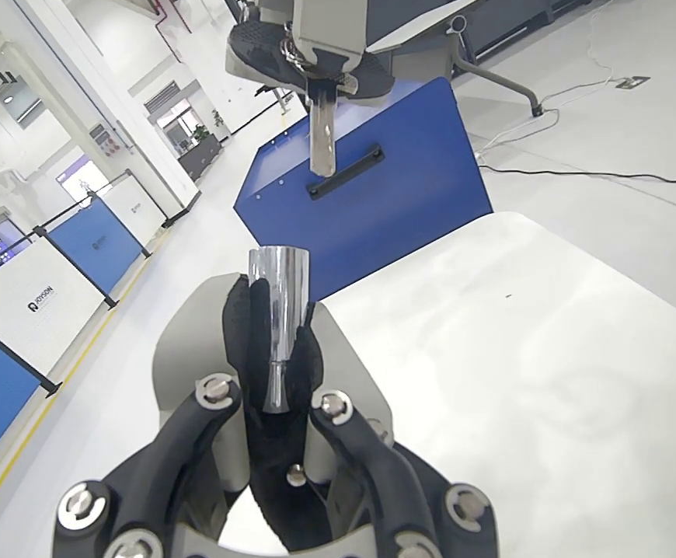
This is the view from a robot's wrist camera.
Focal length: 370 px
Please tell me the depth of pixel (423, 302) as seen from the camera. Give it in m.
About 0.552 m
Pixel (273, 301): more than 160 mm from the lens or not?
No
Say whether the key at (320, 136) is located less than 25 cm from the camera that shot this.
Yes
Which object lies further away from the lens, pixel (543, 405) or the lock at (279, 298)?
Pixel (543, 405)
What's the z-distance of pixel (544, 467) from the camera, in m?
About 0.308 m
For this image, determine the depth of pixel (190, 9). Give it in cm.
About 618.4 cm
